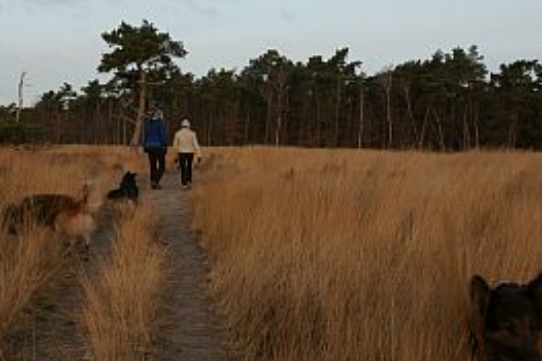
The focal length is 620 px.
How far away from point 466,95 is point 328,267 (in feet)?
194

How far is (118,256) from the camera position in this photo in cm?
727

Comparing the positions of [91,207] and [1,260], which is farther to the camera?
[91,207]

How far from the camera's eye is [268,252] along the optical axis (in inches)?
268

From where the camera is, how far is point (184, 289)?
7014mm

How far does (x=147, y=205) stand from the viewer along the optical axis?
524 inches

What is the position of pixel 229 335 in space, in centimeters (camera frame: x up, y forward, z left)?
(-130, 528, 36)

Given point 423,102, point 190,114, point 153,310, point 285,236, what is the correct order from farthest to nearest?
point 190,114 > point 423,102 > point 285,236 > point 153,310

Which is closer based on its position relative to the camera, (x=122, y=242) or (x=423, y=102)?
(x=122, y=242)

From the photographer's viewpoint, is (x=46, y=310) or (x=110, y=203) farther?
(x=110, y=203)

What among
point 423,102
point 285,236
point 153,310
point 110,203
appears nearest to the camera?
point 153,310

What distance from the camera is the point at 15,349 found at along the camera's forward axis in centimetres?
466

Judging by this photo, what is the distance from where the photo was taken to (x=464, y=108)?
61.8 meters

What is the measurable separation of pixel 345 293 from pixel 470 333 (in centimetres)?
148

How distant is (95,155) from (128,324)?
2219 centimetres

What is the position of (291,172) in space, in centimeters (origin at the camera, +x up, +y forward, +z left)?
(22, 1699, -47)

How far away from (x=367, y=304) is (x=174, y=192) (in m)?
12.9

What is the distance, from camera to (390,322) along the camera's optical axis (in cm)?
421

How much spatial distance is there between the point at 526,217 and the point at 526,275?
199 cm

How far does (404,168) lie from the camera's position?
18.5 meters

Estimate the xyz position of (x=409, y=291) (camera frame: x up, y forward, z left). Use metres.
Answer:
(-0.83, 4.92, -0.98)

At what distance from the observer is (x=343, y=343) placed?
4200mm

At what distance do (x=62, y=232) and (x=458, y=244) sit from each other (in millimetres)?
5316
